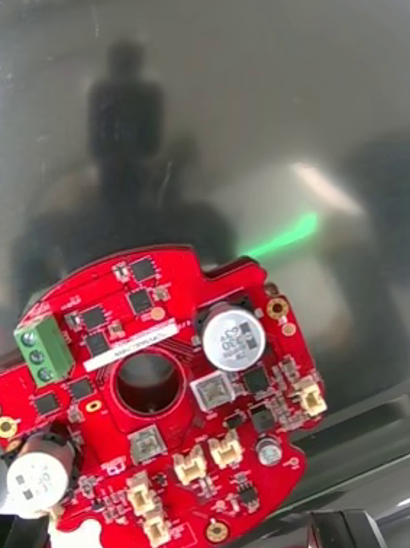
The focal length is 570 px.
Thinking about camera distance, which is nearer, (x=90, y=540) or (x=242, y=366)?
(x=242, y=366)

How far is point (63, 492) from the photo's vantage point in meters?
0.147

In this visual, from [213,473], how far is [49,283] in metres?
0.072

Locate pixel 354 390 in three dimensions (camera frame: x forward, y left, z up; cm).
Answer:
(18.2, -4.7, -3.7)

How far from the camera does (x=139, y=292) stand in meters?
0.158

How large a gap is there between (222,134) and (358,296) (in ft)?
0.209

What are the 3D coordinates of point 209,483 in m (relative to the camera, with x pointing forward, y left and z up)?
(0.166, -0.001, -0.061)

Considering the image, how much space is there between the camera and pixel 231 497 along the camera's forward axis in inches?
6.60

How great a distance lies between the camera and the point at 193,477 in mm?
159

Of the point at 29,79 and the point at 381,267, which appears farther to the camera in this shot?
the point at 381,267

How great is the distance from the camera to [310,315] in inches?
6.80

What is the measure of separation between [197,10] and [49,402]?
0.369 ft

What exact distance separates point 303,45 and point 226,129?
30 millimetres

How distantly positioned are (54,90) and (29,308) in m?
0.059

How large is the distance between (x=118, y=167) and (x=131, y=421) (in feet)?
0.234

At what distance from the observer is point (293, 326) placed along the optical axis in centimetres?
16.2

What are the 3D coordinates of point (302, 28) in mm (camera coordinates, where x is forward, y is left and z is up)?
(149, -25, 65)

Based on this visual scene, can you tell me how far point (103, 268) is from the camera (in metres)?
0.157

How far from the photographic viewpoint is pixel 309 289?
170mm

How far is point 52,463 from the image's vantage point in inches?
5.75

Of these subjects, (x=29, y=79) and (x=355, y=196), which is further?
(x=355, y=196)
